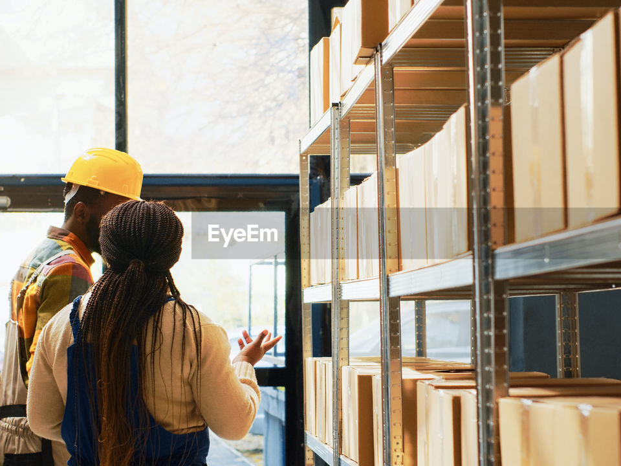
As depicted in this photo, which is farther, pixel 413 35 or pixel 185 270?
pixel 185 270

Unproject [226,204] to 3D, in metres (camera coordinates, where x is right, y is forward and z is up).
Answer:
(-0.43, 3.48, 0.14)

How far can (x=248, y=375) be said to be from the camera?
6.32 ft

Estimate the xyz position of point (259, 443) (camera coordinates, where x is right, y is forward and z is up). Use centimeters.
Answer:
(-26, 344, -105)

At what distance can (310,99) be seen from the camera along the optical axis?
335 cm

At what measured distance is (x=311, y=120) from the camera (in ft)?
10.0

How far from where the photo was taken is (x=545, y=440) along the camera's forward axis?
1.07 meters

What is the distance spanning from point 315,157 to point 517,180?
2352 millimetres

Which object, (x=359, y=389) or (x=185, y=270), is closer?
(x=359, y=389)

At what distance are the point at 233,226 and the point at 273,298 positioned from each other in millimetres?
412

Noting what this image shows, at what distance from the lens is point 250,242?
3493 millimetres

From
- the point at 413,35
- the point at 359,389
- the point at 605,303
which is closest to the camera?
the point at 413,35

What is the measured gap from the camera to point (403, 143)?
3.09 meters

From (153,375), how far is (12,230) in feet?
6.90

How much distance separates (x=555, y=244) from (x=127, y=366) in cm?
103

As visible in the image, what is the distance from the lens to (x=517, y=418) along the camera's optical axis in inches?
45.1

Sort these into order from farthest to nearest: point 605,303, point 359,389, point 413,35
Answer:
point 605,303
point 359,389
point 413,35

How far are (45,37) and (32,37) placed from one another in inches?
2.6

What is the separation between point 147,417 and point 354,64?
1144 mm

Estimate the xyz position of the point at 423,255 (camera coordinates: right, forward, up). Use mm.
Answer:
(265, 1616, -52)

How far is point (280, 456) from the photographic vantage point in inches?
135

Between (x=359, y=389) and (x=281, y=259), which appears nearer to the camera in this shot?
(x=359, y=389)

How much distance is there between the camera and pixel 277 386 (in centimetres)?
344
